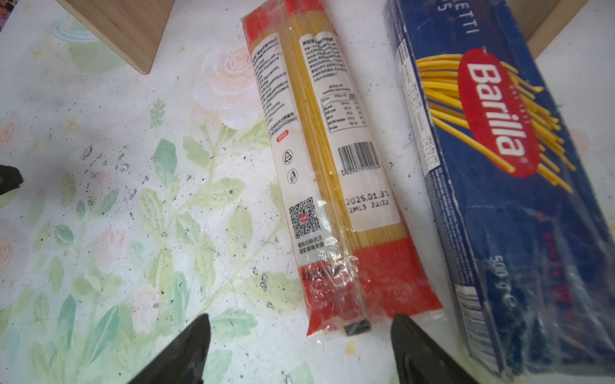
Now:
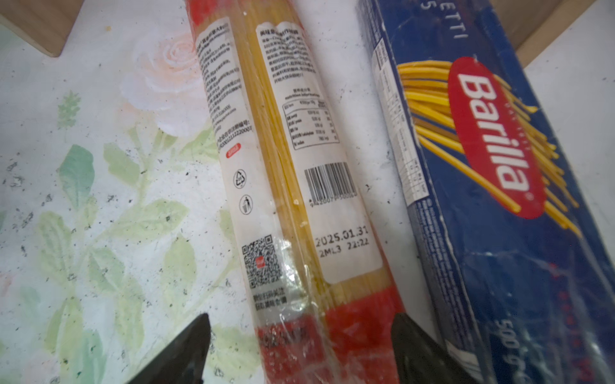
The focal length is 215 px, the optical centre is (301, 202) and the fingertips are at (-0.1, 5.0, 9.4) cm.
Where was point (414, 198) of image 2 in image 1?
[429, 169]
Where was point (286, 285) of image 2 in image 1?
[323, 233]
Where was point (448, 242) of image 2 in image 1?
[454, 200]
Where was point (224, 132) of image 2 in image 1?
[275, 123]
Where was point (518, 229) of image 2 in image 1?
[512, 186]
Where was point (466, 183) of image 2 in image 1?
[470, 152]
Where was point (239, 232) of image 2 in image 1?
[286, 197]
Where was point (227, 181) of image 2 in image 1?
[277, 160]
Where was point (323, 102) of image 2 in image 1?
[353, 95]
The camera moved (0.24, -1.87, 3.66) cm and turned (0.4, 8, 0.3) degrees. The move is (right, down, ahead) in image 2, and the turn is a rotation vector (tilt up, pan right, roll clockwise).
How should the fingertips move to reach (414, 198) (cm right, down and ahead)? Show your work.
Same point in image 1: (429, 169)
Lens distortion: small
Without the rotation = (429, 169) rotated by (-0.4, -8, -0.3) degrees = (391, 172)
Shift in y = 172 - 198 = -26 px
Pixels from centre = 172 - 202 = -30 px
Depth = (focal length · move down - pixels from centre · move ahead) / shift = (215 · (-1.87) - (-30) · 3.66) / (-26) = (-402.05 - (-109.8)) / (-26) = -292.25 / (-26) = 11.2 cm
Right of the camera = (x - centre x) · depth / focal length = (414 - 301) · 11.2 / 215 = 5.9 cm
Down from the camera = (y - centre y) · depth / focal length = (198 - 202) · 11.2 / 215 = -0.2 cm
From the fingertips = (right, down, depth) - fingertips = (5.9, -0.2, 11.2) - (-0.1, 5.0, 9.4) = (6.0, -5.2, 1.8) cm
Would the fingertips close on that exact spot? no
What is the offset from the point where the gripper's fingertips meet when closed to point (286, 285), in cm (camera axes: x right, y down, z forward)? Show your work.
Same point in image 1: (323, 233)
Lens distortion: small
Without the rotation = (323, 233) rotated by (-0.4, -8, -0.3) degrees = (293, 234)
Shift in y = 234 - 285 = -51 px
Pixels from centre = 234 - 202 = 32 px
Depth = (focal length · move down - pixels from centre · move ahead) / shift = (215 · (-1.87) - 32 · 3.66) / (-51) = (-402.05 - 117.12) / (-51) = -519.17 / (-51) = 10.2 cm
Right of the camera ≈ -0.7 cm
Down from the camera ≈ 3.7 cm
From the fingertips = (right, down, depth) - fingertips = (-0.7, 3.7, 10.2) - (-0.1, 5.0, 9.4) = (-0.6, -1.3, 0.8) cm
Would the fingertips close on that exact spot? maybe
